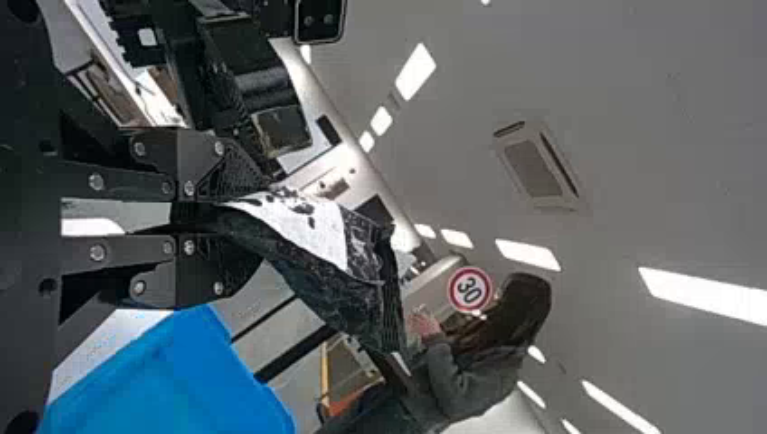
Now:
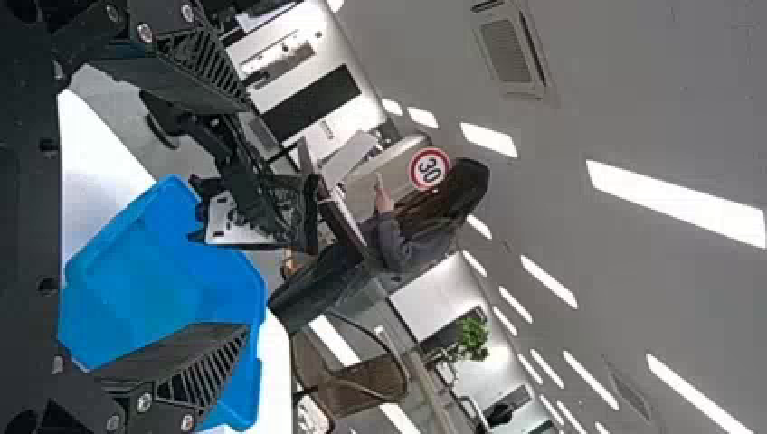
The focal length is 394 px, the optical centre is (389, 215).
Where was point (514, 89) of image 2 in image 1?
[545, 203]
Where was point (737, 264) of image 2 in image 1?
out of view
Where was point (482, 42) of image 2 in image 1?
[507, 163]
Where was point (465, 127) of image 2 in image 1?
[501, 244]
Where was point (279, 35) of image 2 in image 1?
[316, 174]
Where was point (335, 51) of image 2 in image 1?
[368, 185]
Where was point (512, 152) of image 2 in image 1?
[554, 266]
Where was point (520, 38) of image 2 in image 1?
[544, 156]
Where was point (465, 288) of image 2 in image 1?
[522, 424]
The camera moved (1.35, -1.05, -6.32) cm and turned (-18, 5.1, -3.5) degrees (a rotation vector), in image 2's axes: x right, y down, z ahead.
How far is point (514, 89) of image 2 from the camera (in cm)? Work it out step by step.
Match in image 1: (545, 203)
Lens distortion: small
With the camera's turn undone = (545, 203) rotated by (18, -5.1, 3.5) degrees = (517, 85)
Parallax in y = 85 − 89 = -4 px, too small to triangulate
Depth by eye ≈ 351.3 cm
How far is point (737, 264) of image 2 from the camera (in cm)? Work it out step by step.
Match in image 1: out of view, so can't triangulate
Depth by eye ≈ 232.9 cm
